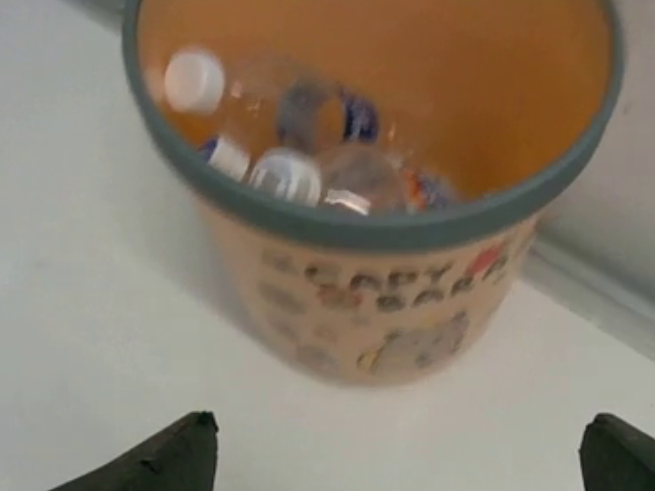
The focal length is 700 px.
Would shifting the gripper slightly leftward, as seen by the camera, bring it nearer to the white cap at column 194, row 73? Return JSON.
Answer:
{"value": "yes"}
Which sideways direction, left or right, would not bring the gripper nearer to the white cap at column 194, row 73 as the camera sees it? Return JSON.
Answer:
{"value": "right"}
